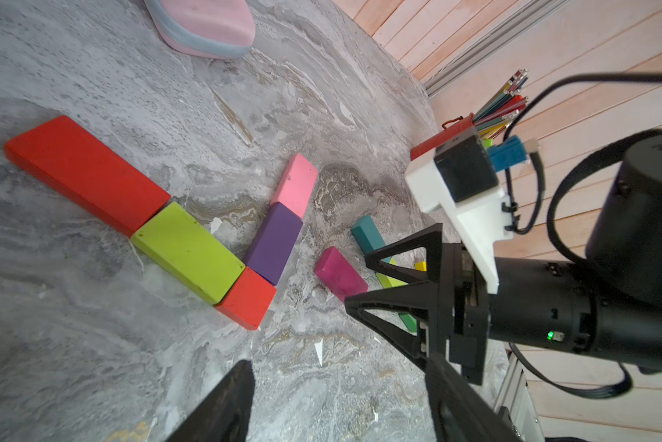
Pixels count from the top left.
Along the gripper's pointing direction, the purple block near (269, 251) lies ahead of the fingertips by 10.1 cm.
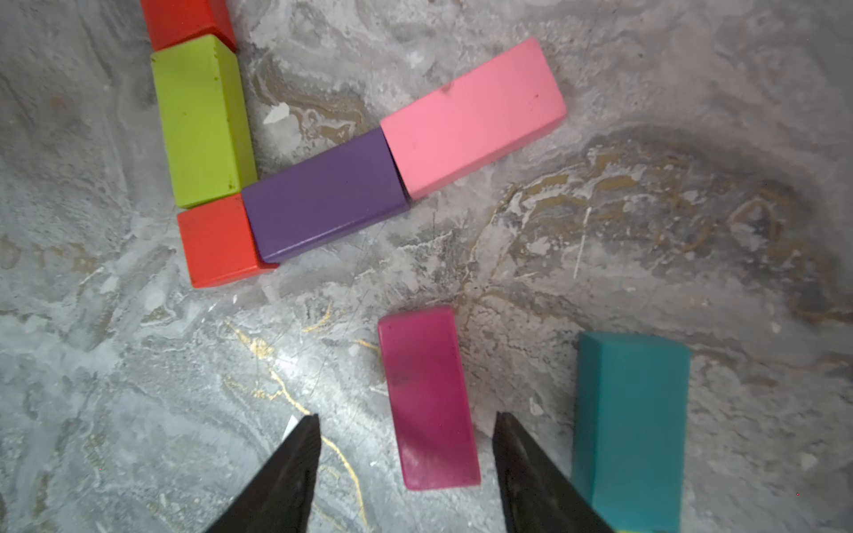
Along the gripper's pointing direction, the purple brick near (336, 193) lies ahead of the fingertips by 4.8 cm.
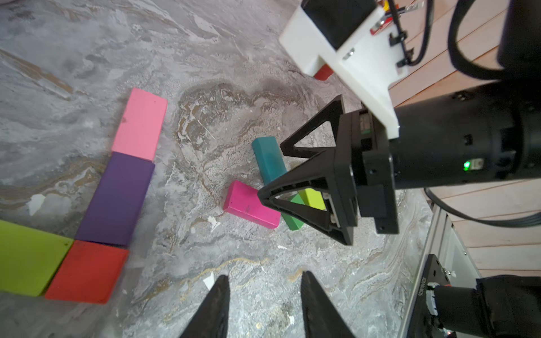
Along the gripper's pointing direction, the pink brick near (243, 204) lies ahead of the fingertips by 8.9 cm.
